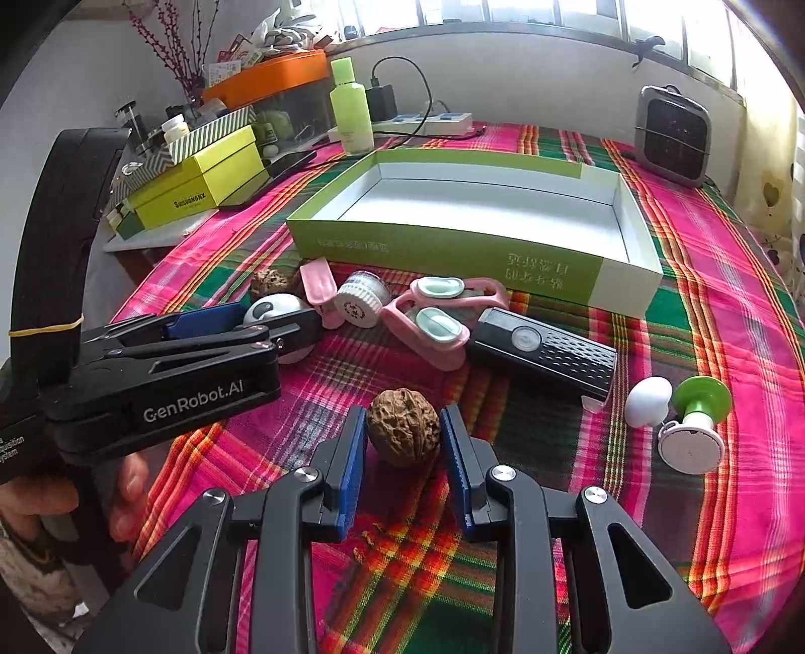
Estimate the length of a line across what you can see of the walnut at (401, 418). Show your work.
Real size: about 3.0 cm
Edges: (397, 388), (409, 467)
Size in pixels = sqrt((409 - 397)^2 + (467 - 388)^2) = 80 px
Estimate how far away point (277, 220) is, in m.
0.29
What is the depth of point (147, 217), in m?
0.43
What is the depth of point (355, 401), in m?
0.14
